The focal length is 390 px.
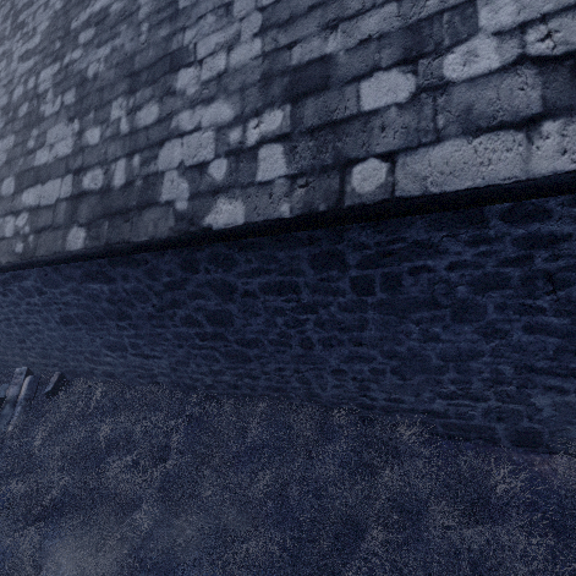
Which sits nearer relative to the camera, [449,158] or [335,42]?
[449,158]

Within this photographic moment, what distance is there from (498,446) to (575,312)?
1.51 metres

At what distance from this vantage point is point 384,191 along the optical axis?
255 centimetres

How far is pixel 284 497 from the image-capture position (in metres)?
3.87

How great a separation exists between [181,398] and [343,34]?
4.65m

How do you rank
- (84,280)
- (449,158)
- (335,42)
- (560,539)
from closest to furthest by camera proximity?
1. (449,158)
2. (335,42)
3. (560,539)
4. (84,280)

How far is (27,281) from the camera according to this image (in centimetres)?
529

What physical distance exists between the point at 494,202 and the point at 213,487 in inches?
151

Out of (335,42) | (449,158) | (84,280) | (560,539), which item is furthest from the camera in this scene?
(84,280)

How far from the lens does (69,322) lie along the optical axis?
560 cm

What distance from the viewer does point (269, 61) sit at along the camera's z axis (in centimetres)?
319

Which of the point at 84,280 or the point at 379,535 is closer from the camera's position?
the point at 379,535

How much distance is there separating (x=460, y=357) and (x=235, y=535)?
265 cm

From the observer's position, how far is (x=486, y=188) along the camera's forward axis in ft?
7.54

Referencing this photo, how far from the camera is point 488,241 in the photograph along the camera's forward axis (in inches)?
106

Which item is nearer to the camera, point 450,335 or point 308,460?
point 450,335

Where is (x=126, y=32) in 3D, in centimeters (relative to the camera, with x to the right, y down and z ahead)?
(-180, -284, 425)

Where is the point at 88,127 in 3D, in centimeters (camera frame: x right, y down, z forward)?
(-228, -182, 433)

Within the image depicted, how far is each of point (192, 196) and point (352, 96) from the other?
1.52 metres

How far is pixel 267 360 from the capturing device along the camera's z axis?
14.5 ft

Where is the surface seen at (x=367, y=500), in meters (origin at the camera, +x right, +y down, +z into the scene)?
(0.70, 1.90, 3.54)

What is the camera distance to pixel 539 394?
11.0ft

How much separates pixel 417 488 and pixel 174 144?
3.82 meters
